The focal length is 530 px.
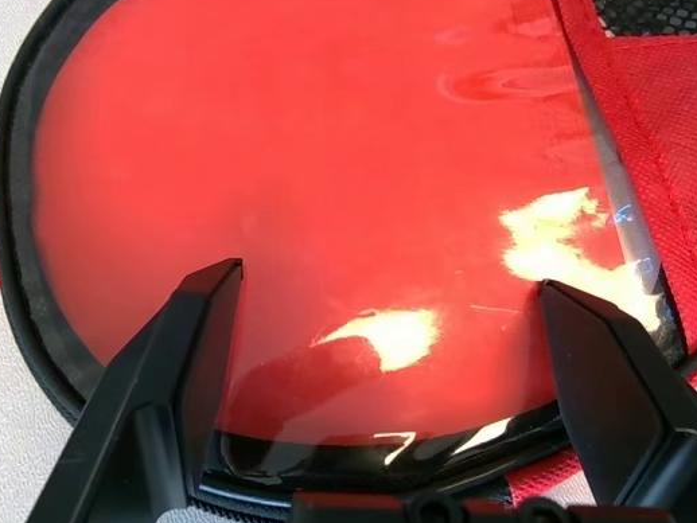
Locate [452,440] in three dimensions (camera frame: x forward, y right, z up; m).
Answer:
(0.121, 0.024, -0.041)

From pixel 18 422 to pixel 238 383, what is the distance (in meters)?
0.064

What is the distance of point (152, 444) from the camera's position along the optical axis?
3.07 inches

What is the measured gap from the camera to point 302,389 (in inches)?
4.97

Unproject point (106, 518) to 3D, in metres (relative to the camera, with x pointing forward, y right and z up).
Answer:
(0.066, -0.030, -0.032)

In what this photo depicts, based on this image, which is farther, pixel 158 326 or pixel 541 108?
pixel 541 108

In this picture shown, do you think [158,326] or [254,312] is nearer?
[158,326]

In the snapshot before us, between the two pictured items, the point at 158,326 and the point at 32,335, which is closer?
the point at 158,326

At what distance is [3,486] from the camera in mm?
135

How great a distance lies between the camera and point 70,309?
0.131 m

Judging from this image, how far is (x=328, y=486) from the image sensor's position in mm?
118

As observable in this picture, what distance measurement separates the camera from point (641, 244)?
13.9cm

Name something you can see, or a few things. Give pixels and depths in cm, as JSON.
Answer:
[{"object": "glossy red panel", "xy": [322, 139], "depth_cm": 14.7}]

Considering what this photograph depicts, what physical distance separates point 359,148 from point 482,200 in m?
0.036

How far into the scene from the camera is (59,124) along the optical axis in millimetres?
149

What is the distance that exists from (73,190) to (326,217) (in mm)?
69

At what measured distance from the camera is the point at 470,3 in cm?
16.3

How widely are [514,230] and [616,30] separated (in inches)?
3.10
